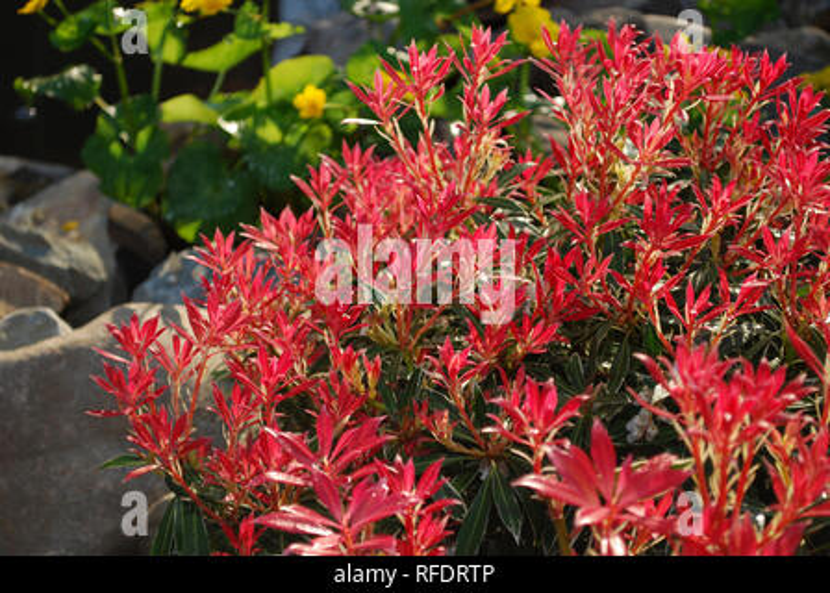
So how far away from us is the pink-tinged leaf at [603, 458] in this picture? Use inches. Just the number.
27.0
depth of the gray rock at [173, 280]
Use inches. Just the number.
57.6
